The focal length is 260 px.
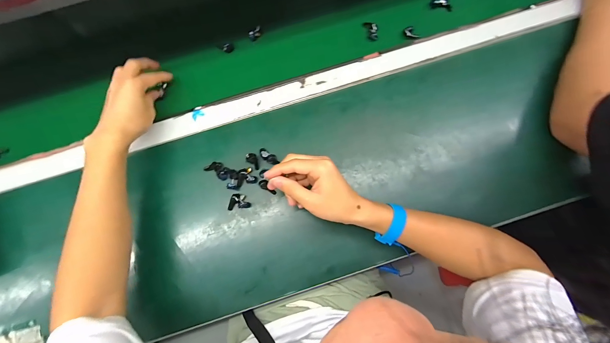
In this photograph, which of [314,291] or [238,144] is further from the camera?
[314,291]

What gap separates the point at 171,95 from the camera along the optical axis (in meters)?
0.73

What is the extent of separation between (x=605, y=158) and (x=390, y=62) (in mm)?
344

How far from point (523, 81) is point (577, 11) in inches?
6.81

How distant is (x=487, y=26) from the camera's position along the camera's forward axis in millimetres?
478

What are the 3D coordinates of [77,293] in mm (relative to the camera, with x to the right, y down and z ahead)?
(-263, 141, 304)

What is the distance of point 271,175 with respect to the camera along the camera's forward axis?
34.8 centimetres

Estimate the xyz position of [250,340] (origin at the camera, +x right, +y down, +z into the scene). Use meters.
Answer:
(-0.108, 0.337, 0.521)

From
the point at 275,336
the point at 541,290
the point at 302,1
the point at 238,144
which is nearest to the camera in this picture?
the point at 541,290

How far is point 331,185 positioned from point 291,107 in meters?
0.19

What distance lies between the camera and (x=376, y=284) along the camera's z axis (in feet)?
1.95

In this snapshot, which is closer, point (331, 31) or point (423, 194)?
point (423, 194)

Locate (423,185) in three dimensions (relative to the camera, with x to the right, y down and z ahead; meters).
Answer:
(0.194, 0.024, 0.430)

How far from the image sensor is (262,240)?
417 millimetres

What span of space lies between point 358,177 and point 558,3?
0.49 m

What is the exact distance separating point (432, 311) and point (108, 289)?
3.634ft

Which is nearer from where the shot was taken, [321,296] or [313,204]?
[313,204]

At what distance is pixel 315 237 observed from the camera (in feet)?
1.36

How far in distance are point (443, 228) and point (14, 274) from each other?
0.68 m

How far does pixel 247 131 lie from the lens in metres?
0.45

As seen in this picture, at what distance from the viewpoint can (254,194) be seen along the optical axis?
43.4cm

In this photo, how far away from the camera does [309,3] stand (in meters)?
0.72

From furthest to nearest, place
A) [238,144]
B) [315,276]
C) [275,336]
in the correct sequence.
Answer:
[275,336], [238,144], [315,276]
